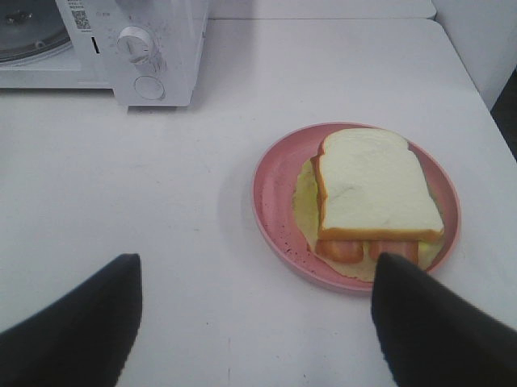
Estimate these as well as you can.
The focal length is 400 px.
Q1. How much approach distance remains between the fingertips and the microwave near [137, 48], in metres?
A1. 0.359m

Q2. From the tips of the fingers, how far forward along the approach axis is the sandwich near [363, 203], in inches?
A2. 9.5in

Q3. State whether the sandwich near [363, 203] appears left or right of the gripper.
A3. Right

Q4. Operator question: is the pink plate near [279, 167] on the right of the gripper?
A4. Yes

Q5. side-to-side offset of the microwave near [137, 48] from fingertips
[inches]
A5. Left: 4.8in

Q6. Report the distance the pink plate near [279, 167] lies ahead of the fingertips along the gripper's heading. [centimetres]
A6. 33.5cm

